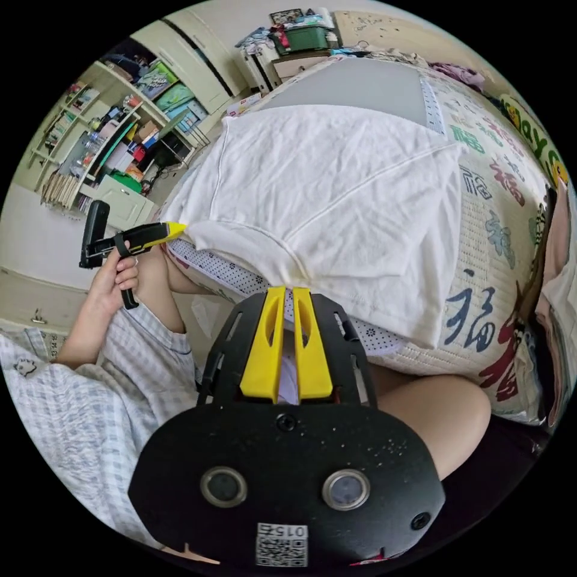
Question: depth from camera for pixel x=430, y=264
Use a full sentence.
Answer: The distance between the lens and pixel x=430, y=264 is 174 mm.

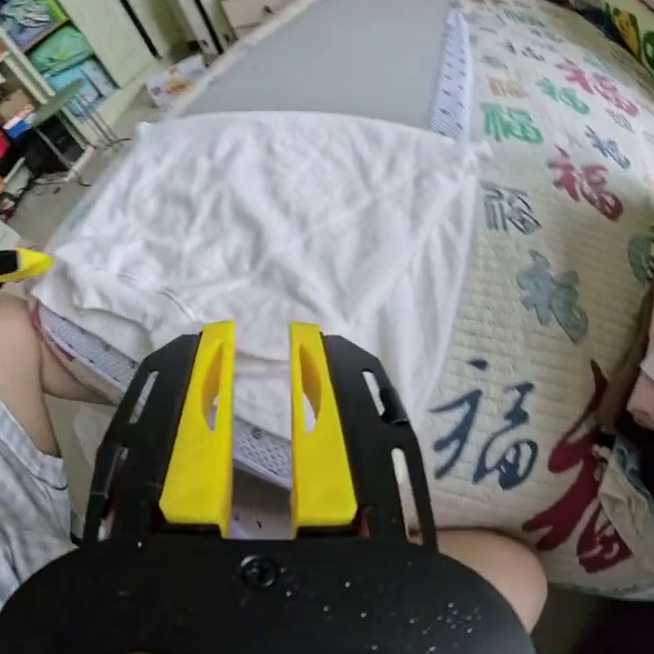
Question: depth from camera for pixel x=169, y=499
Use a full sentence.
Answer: The distance between the lens and pixel x=169, y=499 is 56 mm.

